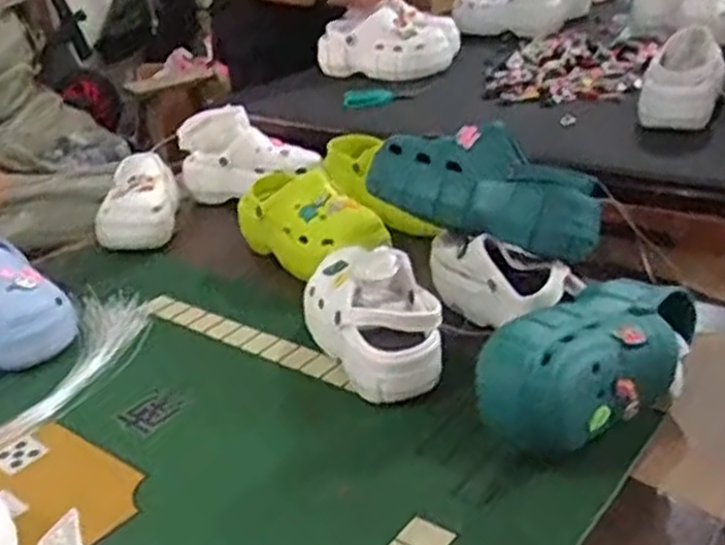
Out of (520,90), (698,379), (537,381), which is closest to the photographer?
(537,381)

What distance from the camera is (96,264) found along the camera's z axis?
47.04 inches

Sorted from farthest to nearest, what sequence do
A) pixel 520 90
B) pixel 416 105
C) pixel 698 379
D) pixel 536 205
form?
1. pixel 416 105
2. pixel 520 90
3. pixel 698 379
4. pixel 536 205

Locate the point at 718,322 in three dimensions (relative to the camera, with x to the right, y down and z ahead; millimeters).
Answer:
(432, 61, 966)

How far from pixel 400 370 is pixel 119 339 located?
397 millimetres

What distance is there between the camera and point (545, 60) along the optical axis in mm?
1551

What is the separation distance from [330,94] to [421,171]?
2.972ft

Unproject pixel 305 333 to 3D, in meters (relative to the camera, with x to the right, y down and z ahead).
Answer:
(-0.066, 0.072, 0.935)

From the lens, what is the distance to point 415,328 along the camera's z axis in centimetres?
80.5

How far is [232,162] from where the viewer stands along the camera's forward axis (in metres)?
1.36

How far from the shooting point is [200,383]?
33.62 inches

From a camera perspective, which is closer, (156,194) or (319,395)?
(319,395)

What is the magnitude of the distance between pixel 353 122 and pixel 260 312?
29.45 inches

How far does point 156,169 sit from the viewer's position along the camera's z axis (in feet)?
4.22

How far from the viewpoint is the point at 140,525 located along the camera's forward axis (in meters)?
0.72

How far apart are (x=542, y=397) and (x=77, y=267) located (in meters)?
0.79

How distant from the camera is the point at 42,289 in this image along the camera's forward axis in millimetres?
943

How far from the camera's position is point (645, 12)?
5.652 ft

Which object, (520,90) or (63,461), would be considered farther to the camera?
(520,90)

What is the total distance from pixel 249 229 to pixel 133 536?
549mm

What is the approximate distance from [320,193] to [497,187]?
0.922ft

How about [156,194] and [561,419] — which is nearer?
[561,419]

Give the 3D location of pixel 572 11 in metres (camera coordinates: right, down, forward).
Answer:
(0.476, -0.589, 1.811)
